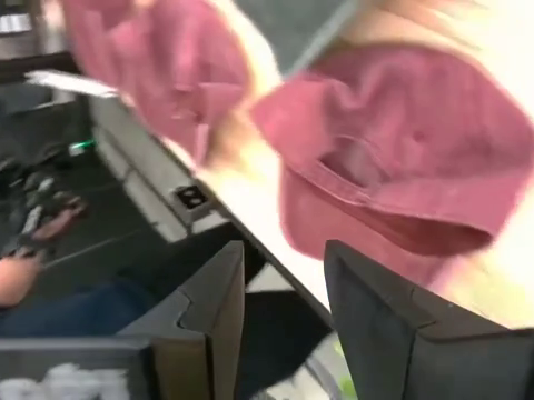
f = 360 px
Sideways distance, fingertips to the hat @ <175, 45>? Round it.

Left 10 centimeters

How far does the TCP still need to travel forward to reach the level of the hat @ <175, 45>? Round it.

~35 centimeters

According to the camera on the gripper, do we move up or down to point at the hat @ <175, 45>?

Up

